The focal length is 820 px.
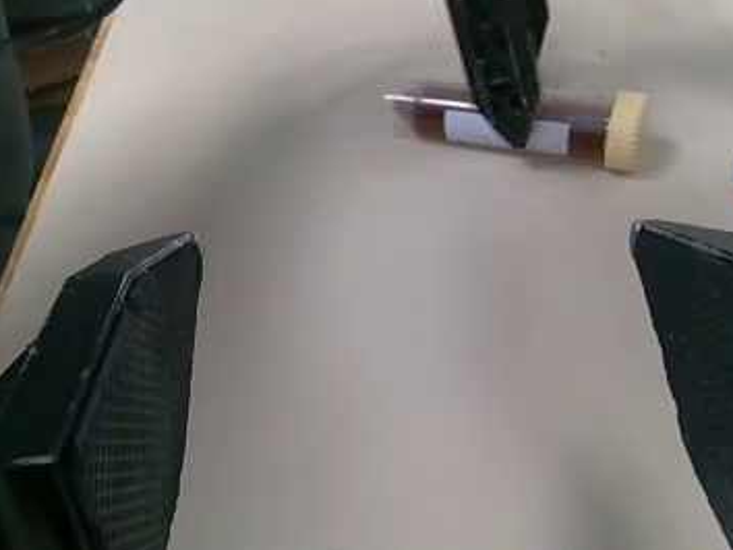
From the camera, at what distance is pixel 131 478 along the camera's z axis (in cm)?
7.2

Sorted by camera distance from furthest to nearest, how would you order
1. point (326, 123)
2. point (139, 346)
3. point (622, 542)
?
point (326, 123) > point (622, 542) > point (139, 346)

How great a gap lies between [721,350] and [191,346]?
0.188 feet

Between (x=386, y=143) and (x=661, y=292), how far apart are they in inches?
10.94

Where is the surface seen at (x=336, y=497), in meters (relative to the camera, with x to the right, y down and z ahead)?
(-0.008, 0.059, 0.219)

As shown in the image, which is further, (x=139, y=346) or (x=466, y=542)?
(x=466, y=542)

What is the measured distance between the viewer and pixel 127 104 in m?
0.420

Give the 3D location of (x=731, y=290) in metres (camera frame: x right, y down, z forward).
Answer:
(0.035, 0.001, 0.079)

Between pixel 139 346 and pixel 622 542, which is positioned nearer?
pixel 139 346

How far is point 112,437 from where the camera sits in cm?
6.8

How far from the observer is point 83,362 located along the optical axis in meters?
0.068

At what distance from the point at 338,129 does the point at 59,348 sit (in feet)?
1.050

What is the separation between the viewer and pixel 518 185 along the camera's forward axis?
335mm

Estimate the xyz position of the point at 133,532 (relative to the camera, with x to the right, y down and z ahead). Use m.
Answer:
(-0.020, 0.023, 0.072)

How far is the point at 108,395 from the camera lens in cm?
6.8

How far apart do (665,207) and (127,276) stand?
280 millimetres

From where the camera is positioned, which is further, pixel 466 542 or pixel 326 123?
pixel 326 123

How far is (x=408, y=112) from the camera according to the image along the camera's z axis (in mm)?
360

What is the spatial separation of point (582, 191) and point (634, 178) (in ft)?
0.081

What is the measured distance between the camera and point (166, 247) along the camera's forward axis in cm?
9.0

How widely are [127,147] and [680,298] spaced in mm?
336

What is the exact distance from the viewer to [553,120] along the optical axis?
1.087 feet

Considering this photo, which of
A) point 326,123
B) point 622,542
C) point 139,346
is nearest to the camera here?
point 139,346
